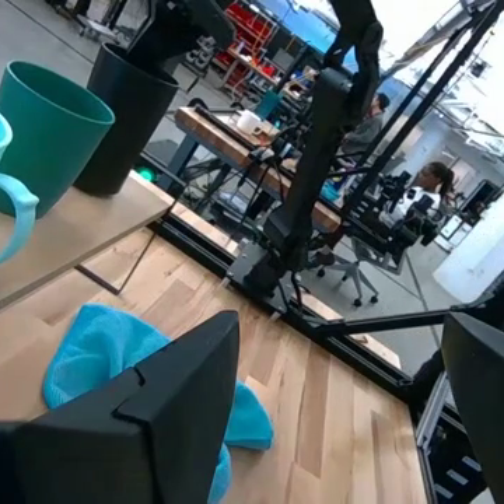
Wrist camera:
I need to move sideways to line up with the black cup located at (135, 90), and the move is 17 centimetres to the left.
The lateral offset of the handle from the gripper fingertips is 17 centimetres to the left.
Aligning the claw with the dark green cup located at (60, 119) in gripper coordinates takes 19 centimetres to the left and 4 centimetres up.
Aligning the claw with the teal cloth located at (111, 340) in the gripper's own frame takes 22 centimetres to the left and 19 centimetres down.
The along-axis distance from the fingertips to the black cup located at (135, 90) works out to 34 centimetres.
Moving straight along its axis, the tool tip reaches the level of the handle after 14 centimetres.
